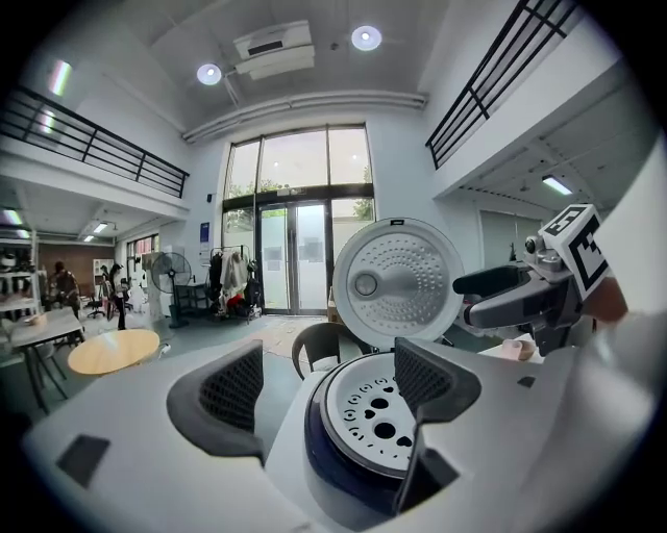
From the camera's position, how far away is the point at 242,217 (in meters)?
5.95

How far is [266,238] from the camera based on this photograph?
573.6cm

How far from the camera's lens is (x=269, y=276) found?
18.763ft

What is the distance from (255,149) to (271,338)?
7.84 meters

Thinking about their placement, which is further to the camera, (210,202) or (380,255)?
(210,202)

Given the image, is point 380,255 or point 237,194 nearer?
point 380,255

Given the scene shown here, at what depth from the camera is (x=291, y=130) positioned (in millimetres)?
5717

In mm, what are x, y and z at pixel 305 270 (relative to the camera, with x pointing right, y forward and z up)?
(-1006, 5575, -144)

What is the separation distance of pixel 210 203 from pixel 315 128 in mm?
5597

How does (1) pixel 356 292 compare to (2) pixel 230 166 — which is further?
(2) pixel 230 166

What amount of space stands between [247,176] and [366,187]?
5.11 meters

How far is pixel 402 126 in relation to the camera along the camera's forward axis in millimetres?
4895

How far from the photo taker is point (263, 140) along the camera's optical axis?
5.82 m

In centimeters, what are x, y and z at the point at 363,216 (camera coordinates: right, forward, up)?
(102.6, 545.9, 178.5)

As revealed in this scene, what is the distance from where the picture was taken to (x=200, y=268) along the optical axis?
5662 millimetres

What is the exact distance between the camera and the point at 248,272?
522.5cm

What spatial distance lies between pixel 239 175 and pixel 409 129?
7.51 meters
